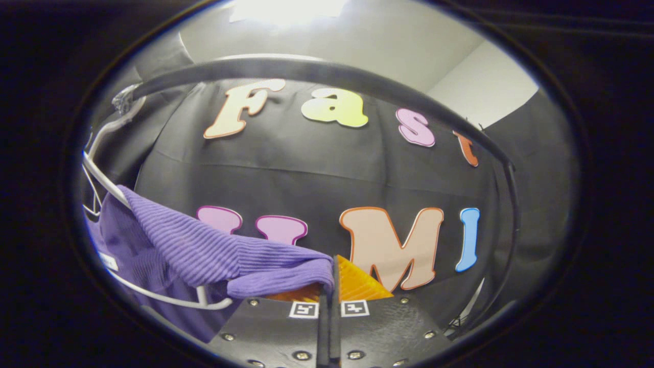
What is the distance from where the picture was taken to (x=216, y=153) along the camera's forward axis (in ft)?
1.296

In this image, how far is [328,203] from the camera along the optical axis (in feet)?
1.252

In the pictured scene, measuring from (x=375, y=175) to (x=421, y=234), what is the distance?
236 millimetres

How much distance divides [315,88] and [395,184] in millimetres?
551

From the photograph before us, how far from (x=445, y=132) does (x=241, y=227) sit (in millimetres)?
974

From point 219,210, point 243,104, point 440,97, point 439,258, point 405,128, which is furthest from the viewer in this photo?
point 440,97

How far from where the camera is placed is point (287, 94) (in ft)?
1.734

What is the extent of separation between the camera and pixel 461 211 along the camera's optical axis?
0.464m

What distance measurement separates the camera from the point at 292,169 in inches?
15.81

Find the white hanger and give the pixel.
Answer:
(110, 186)

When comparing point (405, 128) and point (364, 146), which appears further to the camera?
point (405, 128)

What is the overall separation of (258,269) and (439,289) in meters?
0.586

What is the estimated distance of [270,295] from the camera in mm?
81

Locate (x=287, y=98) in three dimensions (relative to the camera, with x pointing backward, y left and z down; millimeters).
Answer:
(-517, 153, -383)

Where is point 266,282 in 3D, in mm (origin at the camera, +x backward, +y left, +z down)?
(-89, 42, 74)

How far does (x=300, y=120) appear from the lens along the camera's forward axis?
476 mm

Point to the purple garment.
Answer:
(204, 251)

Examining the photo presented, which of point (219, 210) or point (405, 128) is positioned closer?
point (219, 210)

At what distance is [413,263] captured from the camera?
14.22 inches

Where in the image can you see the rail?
(327, 69)
